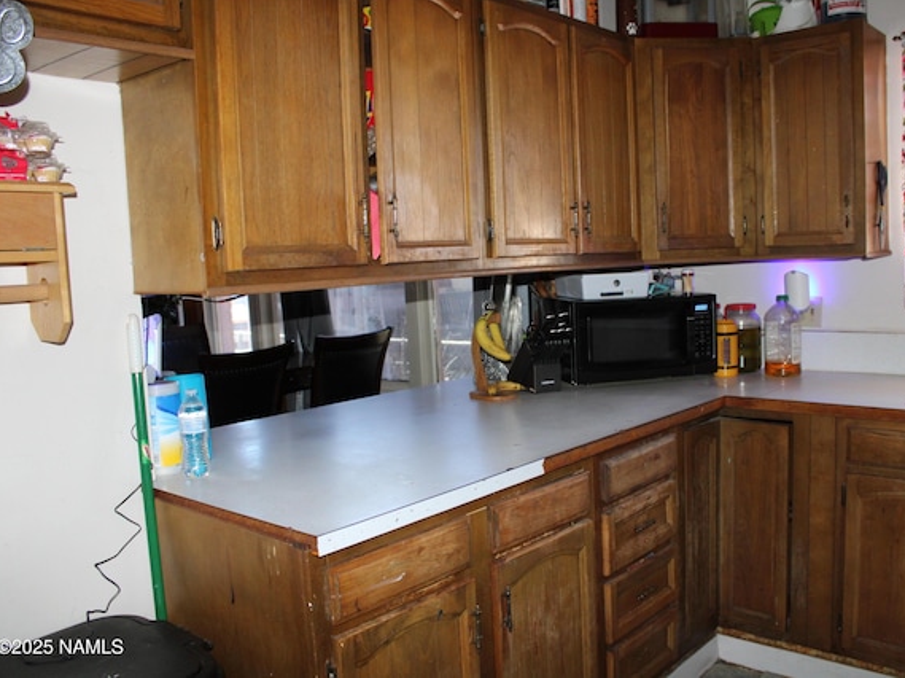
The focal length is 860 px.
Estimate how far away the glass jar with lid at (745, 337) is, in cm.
306.2
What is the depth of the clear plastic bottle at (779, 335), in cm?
303.1
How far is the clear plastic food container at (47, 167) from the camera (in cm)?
148.2
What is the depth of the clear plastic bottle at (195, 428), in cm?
185.3
